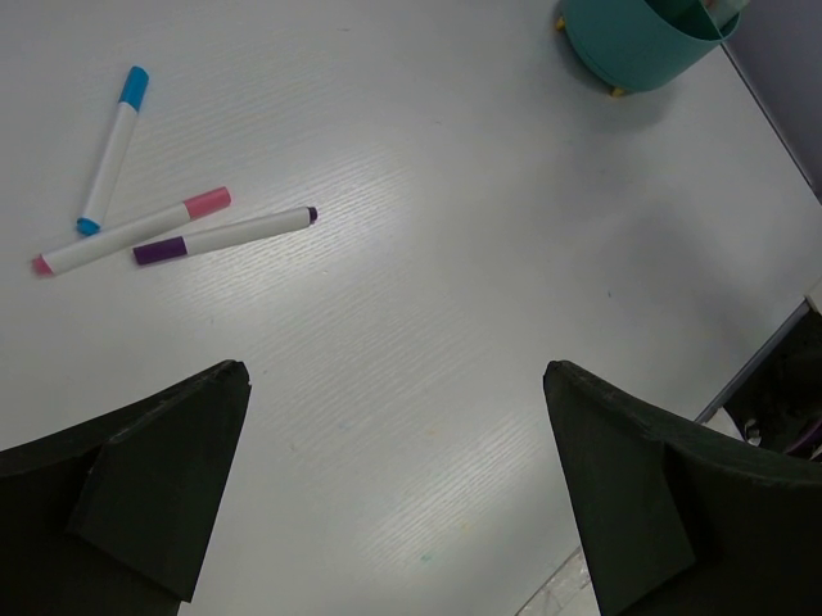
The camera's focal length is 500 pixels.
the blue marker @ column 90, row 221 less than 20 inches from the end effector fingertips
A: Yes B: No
A: Yes
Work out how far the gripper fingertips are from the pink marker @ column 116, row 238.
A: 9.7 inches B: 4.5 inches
A: 9.7 inches
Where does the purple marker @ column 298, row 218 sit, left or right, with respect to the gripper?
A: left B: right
A: left
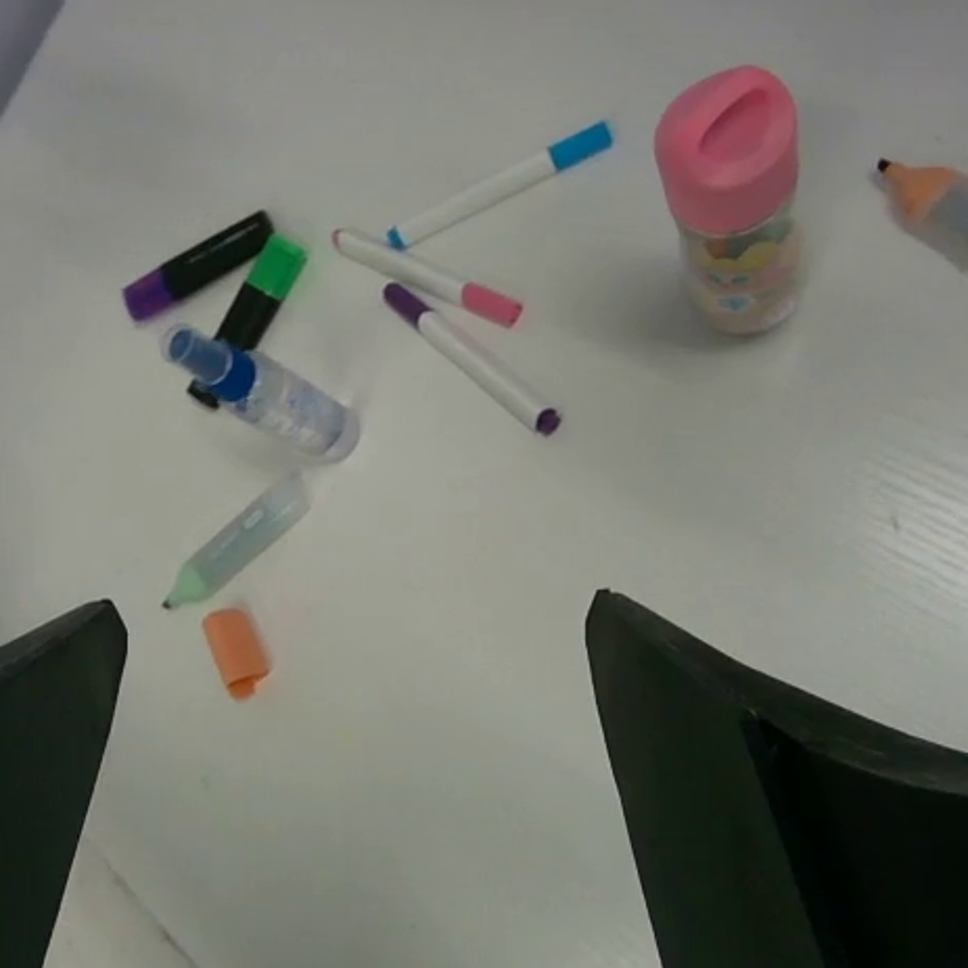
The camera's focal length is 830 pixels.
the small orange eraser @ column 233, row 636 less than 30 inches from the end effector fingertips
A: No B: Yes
B: Yes
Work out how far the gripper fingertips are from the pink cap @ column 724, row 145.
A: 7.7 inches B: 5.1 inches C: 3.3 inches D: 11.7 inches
A: 7.7 inches
